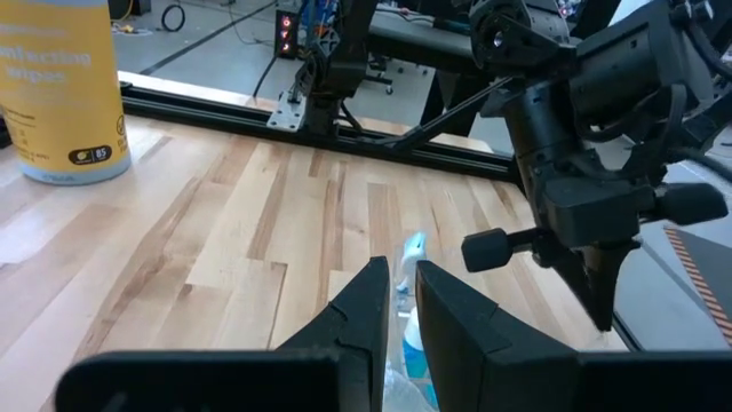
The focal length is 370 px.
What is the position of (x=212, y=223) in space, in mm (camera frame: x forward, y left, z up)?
(412, 175, -16)

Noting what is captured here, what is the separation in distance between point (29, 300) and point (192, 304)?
0.121 meters

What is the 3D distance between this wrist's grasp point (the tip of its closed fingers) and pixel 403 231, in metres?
0.367

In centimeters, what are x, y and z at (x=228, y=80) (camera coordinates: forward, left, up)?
(318.0, 121.8, 110.9)

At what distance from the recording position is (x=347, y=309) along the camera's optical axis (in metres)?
0.074

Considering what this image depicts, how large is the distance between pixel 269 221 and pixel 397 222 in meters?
0.164

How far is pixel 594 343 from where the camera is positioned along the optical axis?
38.1 centimetres

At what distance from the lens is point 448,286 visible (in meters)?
0.086

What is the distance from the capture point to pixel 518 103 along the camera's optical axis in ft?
0.977

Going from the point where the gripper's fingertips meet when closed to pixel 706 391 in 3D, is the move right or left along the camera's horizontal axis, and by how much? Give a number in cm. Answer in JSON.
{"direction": "right", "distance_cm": 2.3}

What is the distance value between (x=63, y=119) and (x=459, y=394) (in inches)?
18.23

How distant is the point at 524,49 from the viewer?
0.283 meters

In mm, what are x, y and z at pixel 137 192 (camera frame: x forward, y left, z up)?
(427, 269, 19)

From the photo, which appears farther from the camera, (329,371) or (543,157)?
(543,157)

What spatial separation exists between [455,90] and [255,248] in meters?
0.739

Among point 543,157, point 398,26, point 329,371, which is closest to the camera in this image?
point 329,371

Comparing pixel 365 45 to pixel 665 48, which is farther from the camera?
pixel 365 45

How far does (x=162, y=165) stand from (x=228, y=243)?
17.8 cm

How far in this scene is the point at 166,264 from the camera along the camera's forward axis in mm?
349

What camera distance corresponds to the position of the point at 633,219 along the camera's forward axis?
23.1 cm

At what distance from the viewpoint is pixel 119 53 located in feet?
10.356

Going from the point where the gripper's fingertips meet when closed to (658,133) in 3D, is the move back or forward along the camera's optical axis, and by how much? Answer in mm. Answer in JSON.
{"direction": "forward", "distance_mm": 127}

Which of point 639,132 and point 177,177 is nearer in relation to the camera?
point 639,132

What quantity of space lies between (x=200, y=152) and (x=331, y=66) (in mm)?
222

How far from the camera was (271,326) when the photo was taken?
0.319 m

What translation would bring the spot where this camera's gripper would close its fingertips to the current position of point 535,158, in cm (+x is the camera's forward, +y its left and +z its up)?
(18.0, -12.1, 5.9)

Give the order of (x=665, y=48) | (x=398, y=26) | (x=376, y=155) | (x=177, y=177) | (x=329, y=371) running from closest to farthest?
(x=329, y=371) → (x=665, y=48) → (x=177, y=177) → (x=376, y=155) → (x=398, y=26)
